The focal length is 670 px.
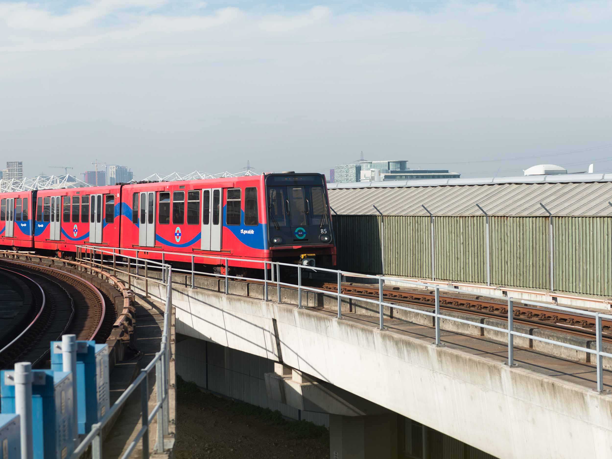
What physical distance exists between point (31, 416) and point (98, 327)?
10602mm

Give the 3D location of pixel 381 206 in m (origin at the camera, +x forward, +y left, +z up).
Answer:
(24.55, -2.75, 0.82)

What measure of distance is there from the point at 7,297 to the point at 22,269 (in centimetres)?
789

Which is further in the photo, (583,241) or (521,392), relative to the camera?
(583,241)

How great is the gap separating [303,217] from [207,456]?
361 inches

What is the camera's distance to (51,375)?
478 centimetres

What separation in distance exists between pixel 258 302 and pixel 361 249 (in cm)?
898

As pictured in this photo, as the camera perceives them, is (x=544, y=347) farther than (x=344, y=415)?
No

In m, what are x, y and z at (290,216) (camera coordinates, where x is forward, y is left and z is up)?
(18.11, 0.41, 0.35)

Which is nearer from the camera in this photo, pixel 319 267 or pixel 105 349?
pixel 105 349

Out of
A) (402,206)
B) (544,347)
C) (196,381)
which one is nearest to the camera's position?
(544,347)

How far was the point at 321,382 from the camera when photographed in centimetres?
1475

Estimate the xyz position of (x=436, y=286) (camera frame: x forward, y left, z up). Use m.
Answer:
(9.63, -1.88, -0.81)

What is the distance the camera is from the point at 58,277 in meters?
25.8

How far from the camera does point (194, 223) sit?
20109mm

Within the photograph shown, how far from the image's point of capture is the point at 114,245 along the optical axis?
24391 millimetres

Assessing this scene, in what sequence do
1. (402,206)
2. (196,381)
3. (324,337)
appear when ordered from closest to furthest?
1. (324,337)
2. (402,206)
3. (196,381)

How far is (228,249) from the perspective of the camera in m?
18.9

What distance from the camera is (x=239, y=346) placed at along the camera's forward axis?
1620 cm

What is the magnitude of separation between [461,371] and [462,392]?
285 millimetres

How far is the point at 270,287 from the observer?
16.5m

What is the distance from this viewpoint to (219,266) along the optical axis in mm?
19562

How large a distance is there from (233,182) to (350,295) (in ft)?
24.0
